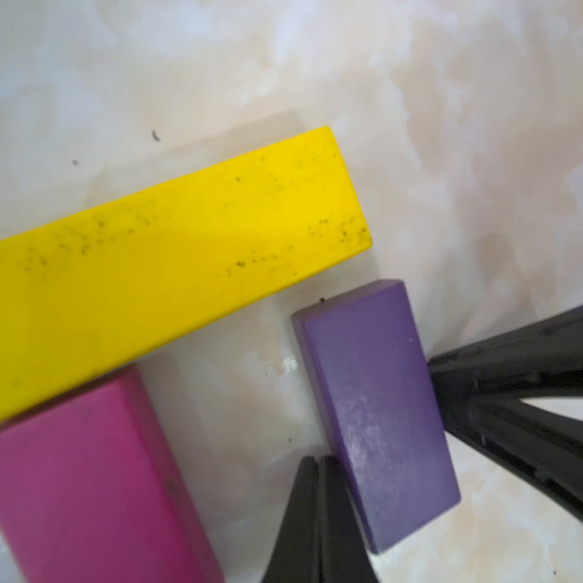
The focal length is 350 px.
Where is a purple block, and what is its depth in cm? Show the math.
Location: (354, 401)
Edges: (326, 431), (436, 400)
Apparent span = √((436 − 326)² + (431 − 400)²) = 114 px
True span ≈ 2.8 cm
Distance from the camera = focal length × true span / apparent span = 350 × 2.8 / 114 = 8.6 cm
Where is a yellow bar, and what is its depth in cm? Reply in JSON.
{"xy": [26, 315], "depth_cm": 6.5}
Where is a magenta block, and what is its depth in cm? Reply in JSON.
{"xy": [74, 471], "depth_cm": 6.8}
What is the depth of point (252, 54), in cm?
9.1
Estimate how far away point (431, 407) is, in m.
0.087
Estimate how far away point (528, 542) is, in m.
0.121
